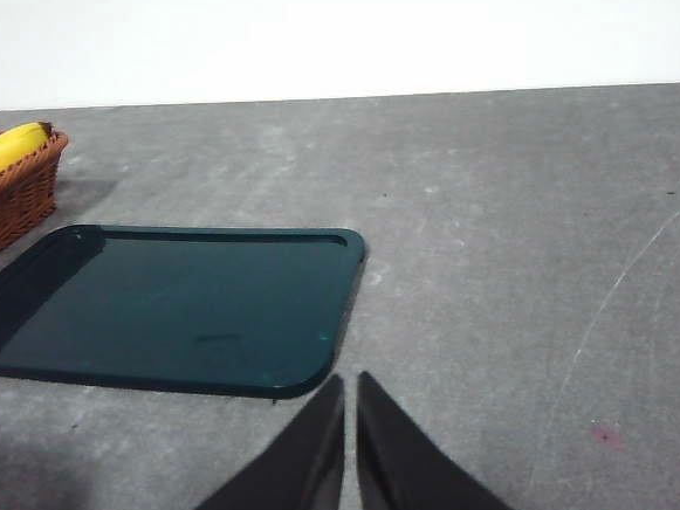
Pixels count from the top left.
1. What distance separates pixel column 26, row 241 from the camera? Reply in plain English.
From the lens, pixel column 26, row 241 is about 458 mm away.
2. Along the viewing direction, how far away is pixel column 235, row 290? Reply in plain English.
Seen from the camera, pixel column 235, row 290 lies at a depth of 358 mm.
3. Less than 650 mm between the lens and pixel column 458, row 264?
Yes.
